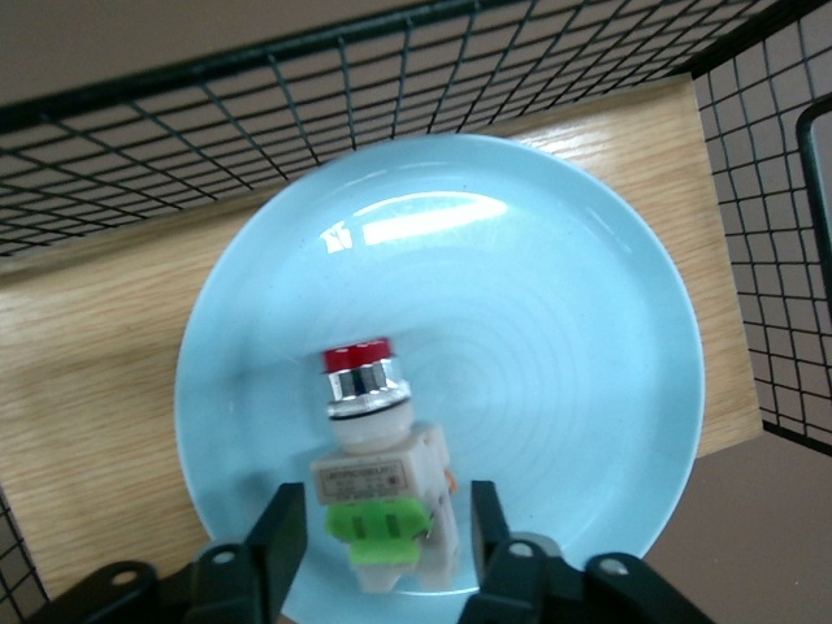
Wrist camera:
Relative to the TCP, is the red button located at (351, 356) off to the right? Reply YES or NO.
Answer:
NO
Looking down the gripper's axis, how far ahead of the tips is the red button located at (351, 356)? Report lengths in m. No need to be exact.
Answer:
The red button located at (351, 356) is 0.01 metres ahead.
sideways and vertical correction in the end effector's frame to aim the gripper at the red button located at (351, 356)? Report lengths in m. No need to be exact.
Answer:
In gripper coordinates, pointing the fingers straight at the red button located at (351, 356) calls for a shift of 0.01 metres to the left and 0.05 metres up.
